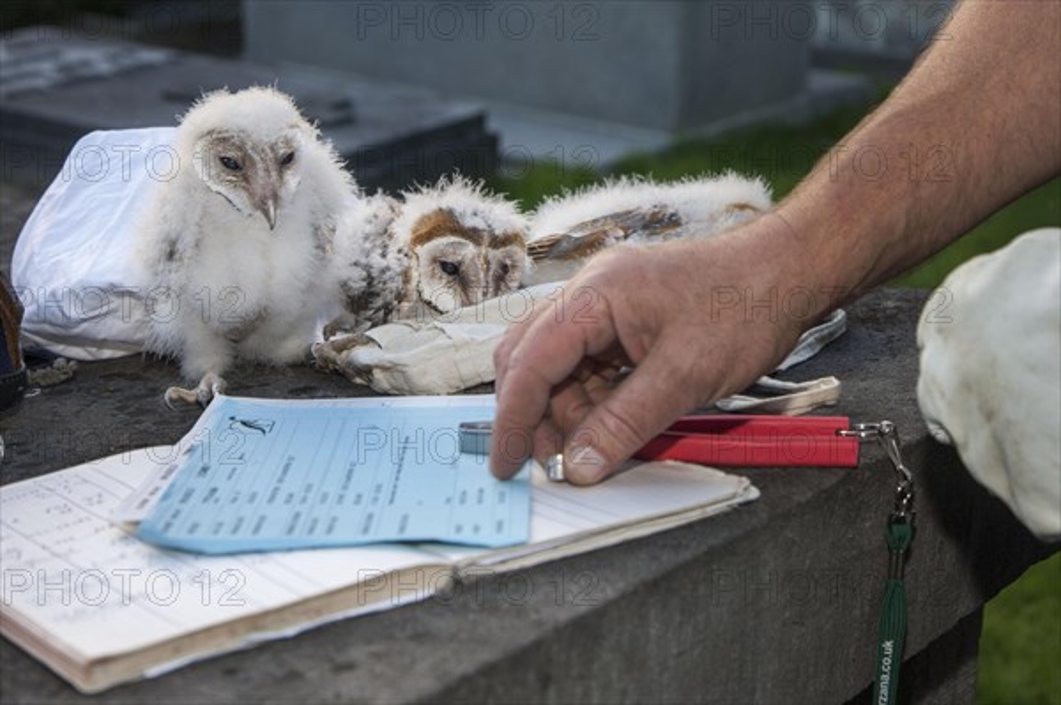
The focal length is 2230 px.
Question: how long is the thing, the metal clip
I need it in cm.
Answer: 4.7 cm

